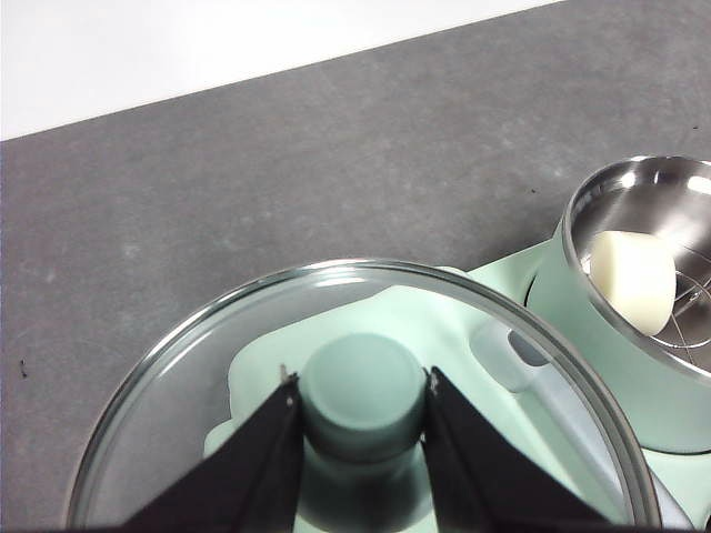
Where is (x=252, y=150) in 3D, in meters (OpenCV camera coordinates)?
(-0.114, -0.120, 0.518)

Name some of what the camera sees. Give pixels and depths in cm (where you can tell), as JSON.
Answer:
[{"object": "smooth bun", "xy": [630, 277], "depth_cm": 28.0}, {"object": "small steamer", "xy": [566, 268], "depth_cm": 27.6}, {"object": "glass lid", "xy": [200, 376]}]

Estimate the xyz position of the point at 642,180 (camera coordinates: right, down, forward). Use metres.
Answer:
(0.168, -0.052, 0.306)

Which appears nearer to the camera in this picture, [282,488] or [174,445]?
[282,488]

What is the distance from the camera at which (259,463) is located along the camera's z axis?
0.267 ft

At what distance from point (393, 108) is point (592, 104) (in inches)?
8.97

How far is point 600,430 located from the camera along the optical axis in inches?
6.12

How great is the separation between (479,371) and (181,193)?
0.337 meters

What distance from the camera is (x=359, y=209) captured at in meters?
0.473

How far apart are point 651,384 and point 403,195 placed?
0.287 m

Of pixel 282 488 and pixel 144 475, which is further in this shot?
pixel 144 475

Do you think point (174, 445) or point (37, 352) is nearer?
point (174, 445)

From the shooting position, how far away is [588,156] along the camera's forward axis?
527mm

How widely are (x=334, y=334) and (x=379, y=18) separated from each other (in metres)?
0.488

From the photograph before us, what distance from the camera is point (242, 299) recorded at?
0.582 feet

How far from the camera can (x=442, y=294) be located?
181mm

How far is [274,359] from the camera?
0.195 metres

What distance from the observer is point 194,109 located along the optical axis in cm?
55.4
